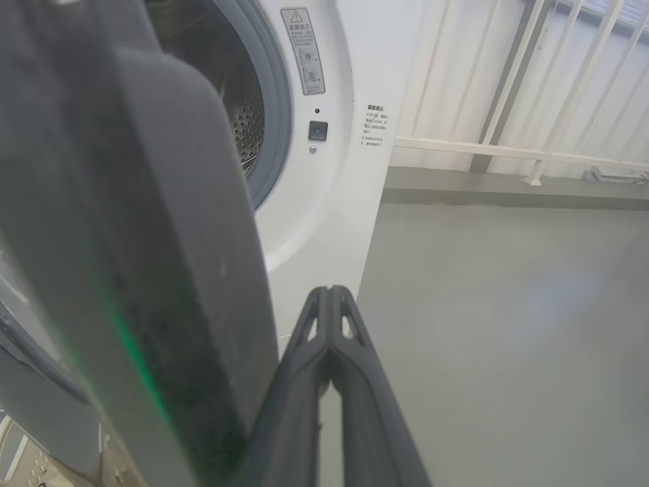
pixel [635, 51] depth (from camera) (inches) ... 44.3
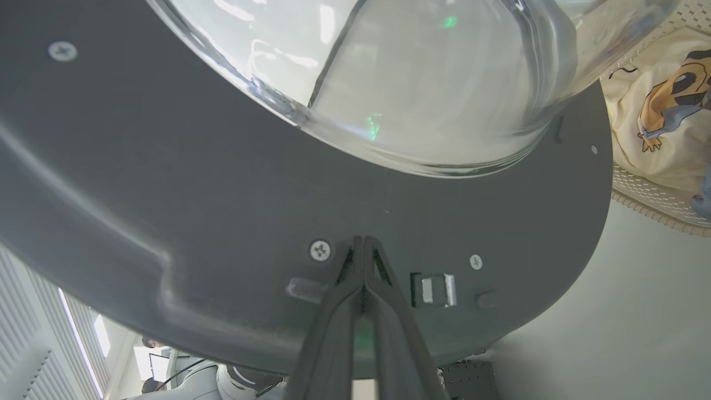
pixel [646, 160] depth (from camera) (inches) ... 13.4
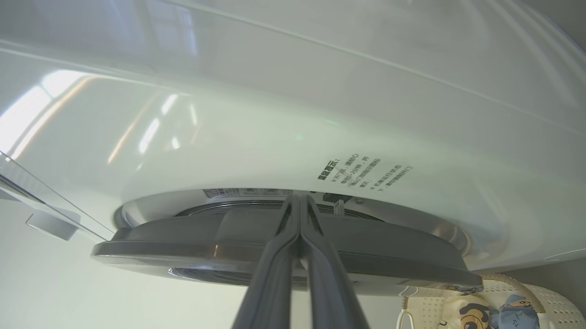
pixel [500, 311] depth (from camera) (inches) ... 15.2
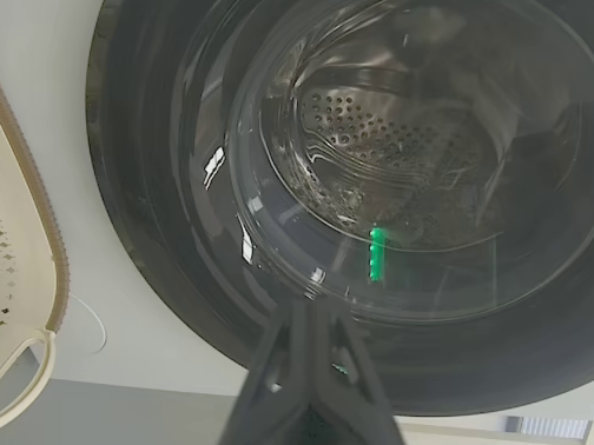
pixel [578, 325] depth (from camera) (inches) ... 18.0
